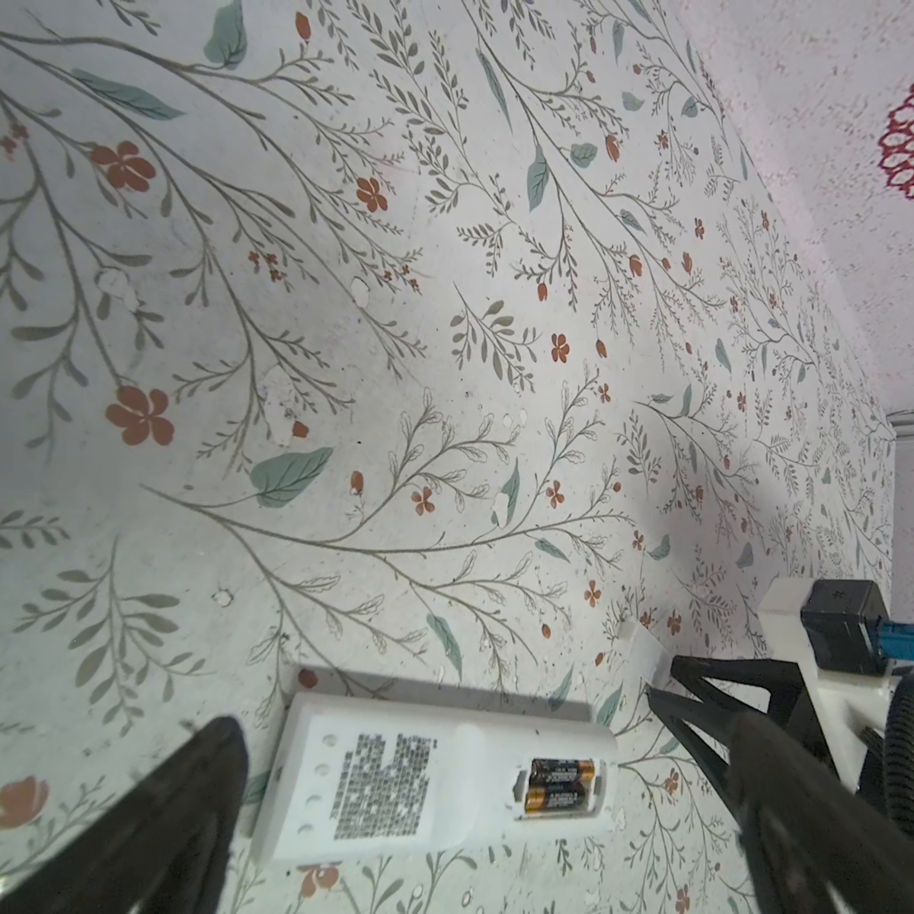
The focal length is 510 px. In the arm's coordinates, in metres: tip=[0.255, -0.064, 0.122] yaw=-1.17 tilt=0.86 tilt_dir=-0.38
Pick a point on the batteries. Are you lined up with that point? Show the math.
Batteries: at (562, 787)
Where the gripper would land, going straight down: (276, 632)
Gap right in the picture: about 0.128 m
Gap up in the picture: about -0.084 m
Picture right, in the arm's axes = (cos(yaw), sin(yaw)) = (cos(-1.17), sin(-1.17)) = (0.390, -0.921)
Picture up, in the arm's axes = (-sin(yaw), cos(yaw)) = (0.921, 0.390)
Move = gap right * picture right + gap up * picture up = 0.128 * (0.390, -0.921) + (-0.084) * (0.921, 0.390) = (-0.027, -0.151) m
New position = tip + move = (0.255, -0.064) + (-0.027, -0.151) = (0.228, -0.215) m
Distance to move = sqrt((-0.027)^2 + (-0.151)^2) = 0.153 m
Lined up (within 0.02 m)? 0.153 >= 0.02, so no
